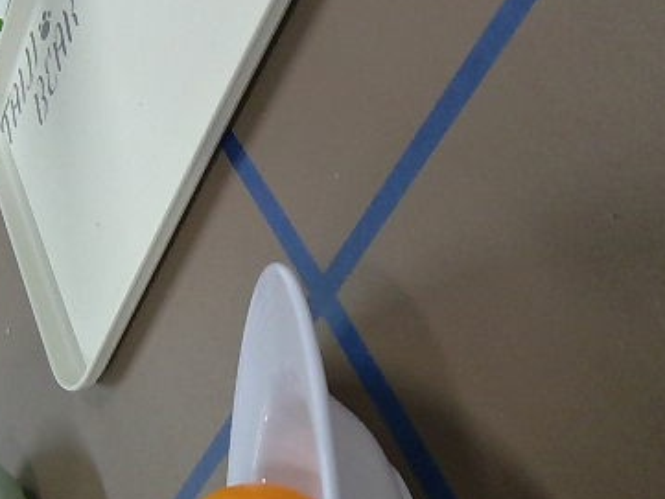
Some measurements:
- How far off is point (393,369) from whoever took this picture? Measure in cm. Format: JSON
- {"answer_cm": 28.2}
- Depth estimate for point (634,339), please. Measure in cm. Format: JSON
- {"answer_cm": 21.9}
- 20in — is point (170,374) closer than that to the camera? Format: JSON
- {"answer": true}
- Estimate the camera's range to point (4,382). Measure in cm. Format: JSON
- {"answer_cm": 56.4}
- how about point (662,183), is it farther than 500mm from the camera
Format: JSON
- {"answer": false}
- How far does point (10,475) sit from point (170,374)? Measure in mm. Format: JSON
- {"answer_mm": 183}
